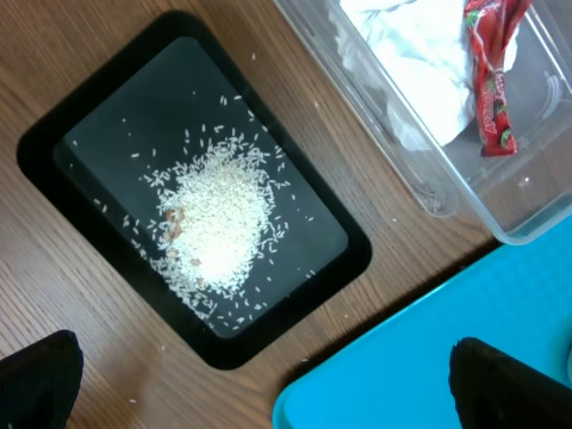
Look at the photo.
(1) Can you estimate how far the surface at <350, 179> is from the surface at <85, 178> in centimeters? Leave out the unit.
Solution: 24.7
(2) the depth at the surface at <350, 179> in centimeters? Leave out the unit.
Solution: 37.5
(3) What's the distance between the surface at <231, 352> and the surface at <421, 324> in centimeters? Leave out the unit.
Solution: 20.1
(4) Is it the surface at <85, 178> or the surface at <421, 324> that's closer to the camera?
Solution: surface at <85, 178>
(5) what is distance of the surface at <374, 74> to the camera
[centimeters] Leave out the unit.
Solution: 32.0
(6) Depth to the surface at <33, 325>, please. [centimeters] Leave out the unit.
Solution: 36.6
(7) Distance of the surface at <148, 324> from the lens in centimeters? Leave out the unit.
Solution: 37.9
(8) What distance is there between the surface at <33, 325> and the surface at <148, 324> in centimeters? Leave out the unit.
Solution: 11.1
